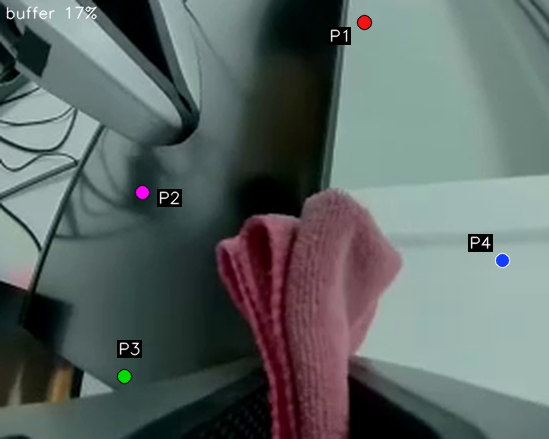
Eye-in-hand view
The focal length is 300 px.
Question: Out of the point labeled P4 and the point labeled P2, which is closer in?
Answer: The point labeled P2

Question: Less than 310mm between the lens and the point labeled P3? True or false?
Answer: True

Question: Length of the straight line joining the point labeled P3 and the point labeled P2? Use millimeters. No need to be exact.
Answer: About 133mm

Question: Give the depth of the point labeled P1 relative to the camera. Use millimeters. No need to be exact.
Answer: About 1191mm

